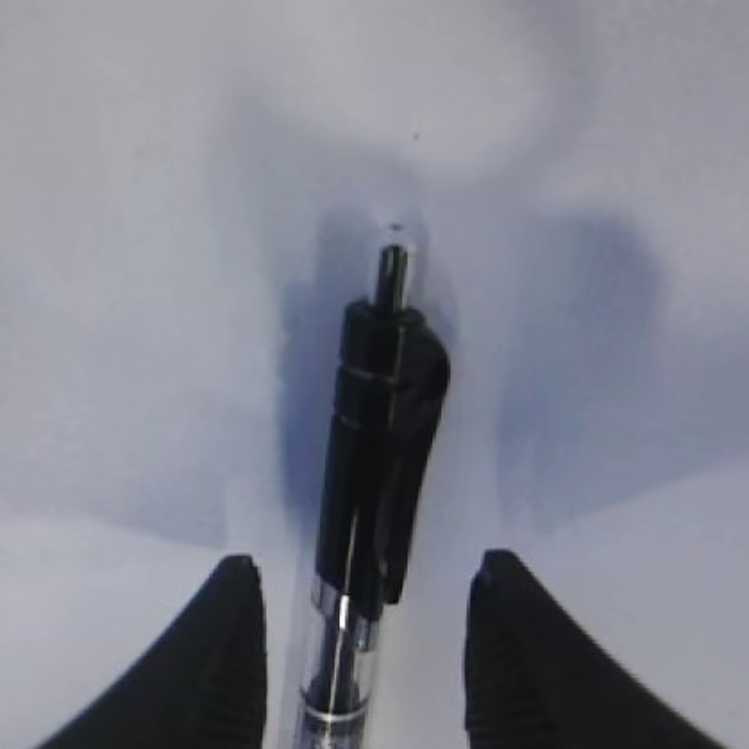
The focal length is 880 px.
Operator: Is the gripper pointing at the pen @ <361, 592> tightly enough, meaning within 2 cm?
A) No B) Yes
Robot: B)
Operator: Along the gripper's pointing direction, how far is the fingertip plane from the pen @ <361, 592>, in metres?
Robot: 0.009 m
